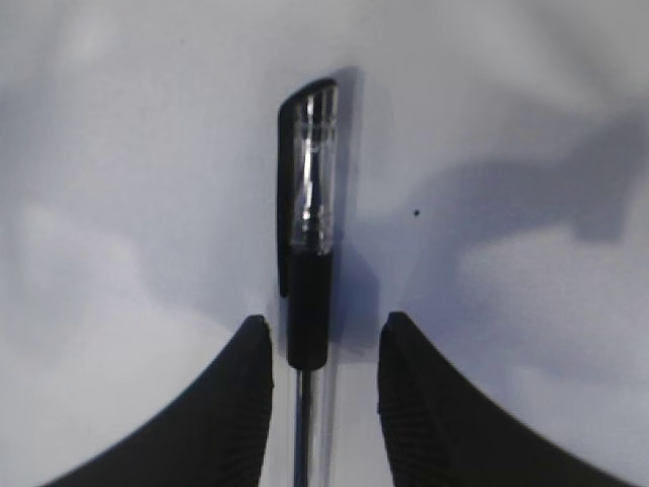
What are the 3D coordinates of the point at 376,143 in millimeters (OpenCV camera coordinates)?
(11, -18, 111)

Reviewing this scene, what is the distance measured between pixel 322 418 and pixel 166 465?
78 millimetres

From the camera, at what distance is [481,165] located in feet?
0.362

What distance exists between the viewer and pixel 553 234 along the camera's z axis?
114mm

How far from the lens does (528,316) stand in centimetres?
12.2

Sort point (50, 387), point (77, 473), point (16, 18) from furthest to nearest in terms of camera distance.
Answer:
point (50, 387)
point (16, 18)
point (77, 473)

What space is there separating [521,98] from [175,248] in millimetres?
86

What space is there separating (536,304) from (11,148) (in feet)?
0.427

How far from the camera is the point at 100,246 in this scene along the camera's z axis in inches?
4.90

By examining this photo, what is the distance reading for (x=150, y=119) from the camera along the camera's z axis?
0.113 m

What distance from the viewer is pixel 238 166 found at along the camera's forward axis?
11.5 cm

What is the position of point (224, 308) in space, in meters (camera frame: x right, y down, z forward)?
(-0.026, 0.022, 0.127)

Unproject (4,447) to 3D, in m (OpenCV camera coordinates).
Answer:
(-0.097, 0.067, 0.150)

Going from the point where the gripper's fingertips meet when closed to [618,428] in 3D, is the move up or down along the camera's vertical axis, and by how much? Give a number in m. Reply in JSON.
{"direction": "down", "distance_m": 0.028}

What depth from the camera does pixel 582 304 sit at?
4.70 inches

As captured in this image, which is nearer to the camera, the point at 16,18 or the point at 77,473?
the point at 77,473

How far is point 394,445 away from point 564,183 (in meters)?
0.067

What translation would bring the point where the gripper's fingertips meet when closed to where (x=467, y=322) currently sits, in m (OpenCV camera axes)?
(0.036, -0.001, 0.002)

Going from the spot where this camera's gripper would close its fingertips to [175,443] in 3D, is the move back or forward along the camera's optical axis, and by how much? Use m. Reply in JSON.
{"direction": "back", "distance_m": 0.052}

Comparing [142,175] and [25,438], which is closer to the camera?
[142,175]

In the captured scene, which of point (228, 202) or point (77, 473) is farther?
point (228, 202)

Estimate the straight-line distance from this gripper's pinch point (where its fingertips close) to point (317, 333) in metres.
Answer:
0.003

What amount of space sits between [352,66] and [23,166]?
3.19 inches

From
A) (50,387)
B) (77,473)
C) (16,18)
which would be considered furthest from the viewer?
(50,387)

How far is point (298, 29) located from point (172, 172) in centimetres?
4.3

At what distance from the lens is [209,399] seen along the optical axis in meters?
0.081

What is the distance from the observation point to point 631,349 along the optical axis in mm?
122
